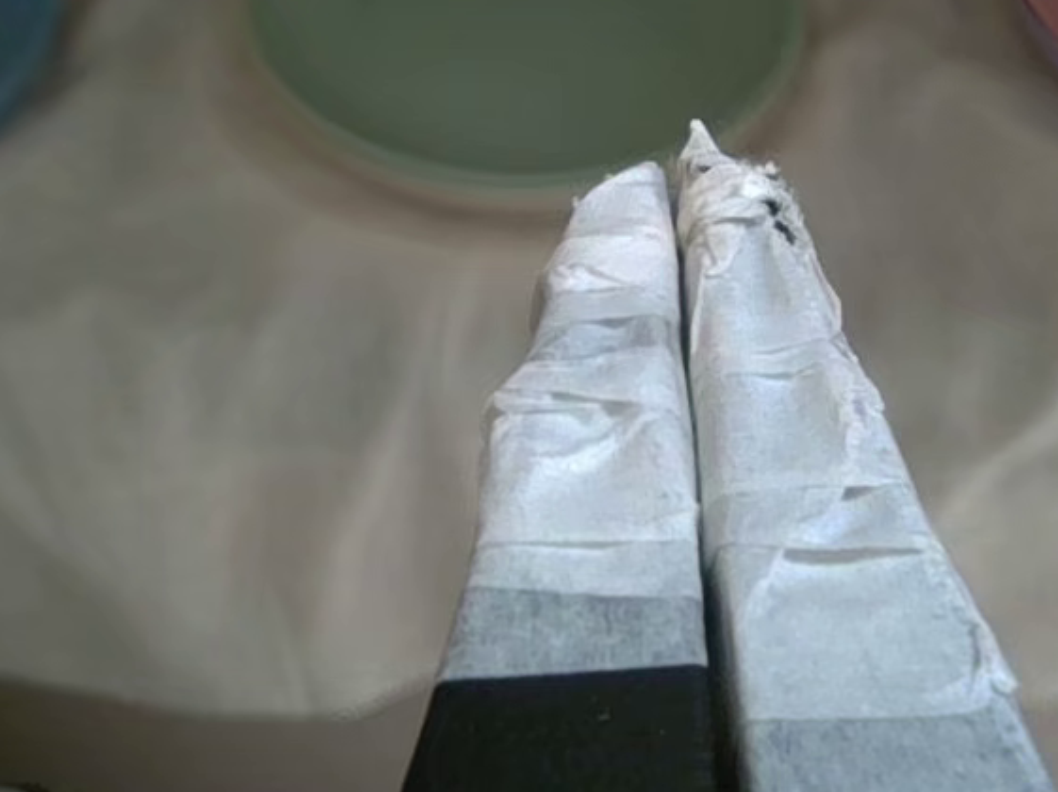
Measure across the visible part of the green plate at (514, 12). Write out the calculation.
Physical span ≈ 19.2 cm
Edges: (249, 12), (802, 12)
Span in pixels = 802 − 249 = 553 px
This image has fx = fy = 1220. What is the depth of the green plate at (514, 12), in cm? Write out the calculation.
Depth = focal length × physical span ÷ span in pixels = 1220 × 19.2 ÷ 553 = 42.4 cm
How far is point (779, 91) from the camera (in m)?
0.396
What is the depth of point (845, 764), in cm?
6.9
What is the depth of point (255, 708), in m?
0.461
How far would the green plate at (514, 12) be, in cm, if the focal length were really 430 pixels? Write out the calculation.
Depth = focal length × physical span ÷ span in pixels = 430 × 19.2 ÷ 553 = 14.9 cm
